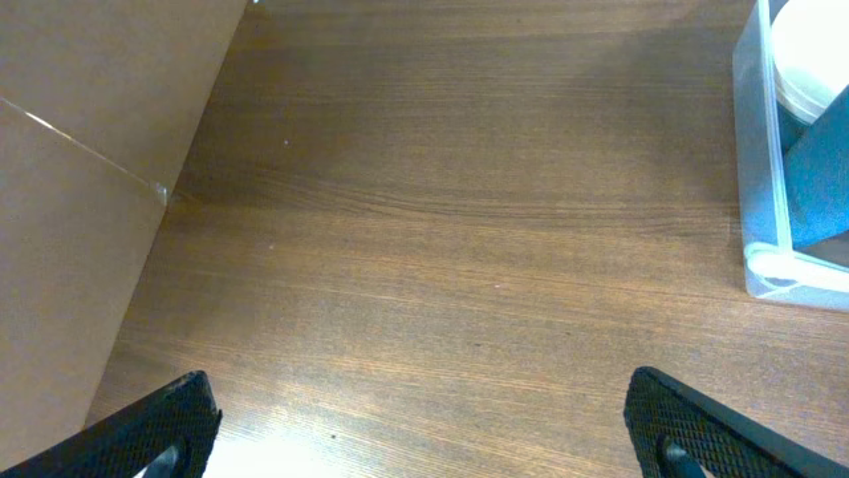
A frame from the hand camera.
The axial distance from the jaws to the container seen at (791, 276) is 205 mm.
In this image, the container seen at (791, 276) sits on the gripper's right.
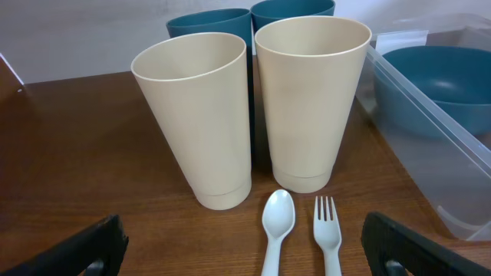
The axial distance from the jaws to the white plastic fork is 111 mm.
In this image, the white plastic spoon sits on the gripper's right.
